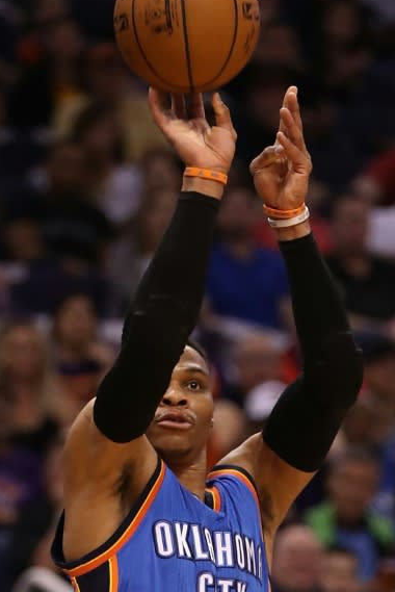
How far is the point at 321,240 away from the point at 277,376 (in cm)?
305

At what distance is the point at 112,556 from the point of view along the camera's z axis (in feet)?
23.6

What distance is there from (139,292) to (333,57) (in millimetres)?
18417

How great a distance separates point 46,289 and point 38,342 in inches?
75.8

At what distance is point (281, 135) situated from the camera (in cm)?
767

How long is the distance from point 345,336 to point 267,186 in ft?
1.31

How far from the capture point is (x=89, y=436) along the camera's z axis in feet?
23.2

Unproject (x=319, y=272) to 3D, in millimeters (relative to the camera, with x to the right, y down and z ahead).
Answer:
(285, -56, 7827)

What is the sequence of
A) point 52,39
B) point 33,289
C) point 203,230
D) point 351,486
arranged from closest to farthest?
point 203,230
point 351,486
point 33,289
point 52,39

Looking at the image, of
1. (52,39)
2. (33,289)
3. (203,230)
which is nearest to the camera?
(203,230)

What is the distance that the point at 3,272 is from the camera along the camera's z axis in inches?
736

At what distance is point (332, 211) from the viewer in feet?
69.1

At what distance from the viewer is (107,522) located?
23.7 ft

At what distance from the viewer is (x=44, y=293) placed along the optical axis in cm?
1849

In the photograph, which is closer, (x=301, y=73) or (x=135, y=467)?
(x=135, y=467)

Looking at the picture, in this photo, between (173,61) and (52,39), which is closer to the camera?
(173,61)

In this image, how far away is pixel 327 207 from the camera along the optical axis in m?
21.2

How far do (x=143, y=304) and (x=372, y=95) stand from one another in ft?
59.8

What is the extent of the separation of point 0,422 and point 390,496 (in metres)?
1.99

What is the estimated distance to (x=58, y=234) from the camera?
19.5 meters

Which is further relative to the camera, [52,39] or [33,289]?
[52,39]

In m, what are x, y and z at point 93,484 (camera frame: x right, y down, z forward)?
(-0.22, 0.40, 7.16)

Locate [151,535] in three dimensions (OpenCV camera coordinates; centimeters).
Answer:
(-10, 52, 729)
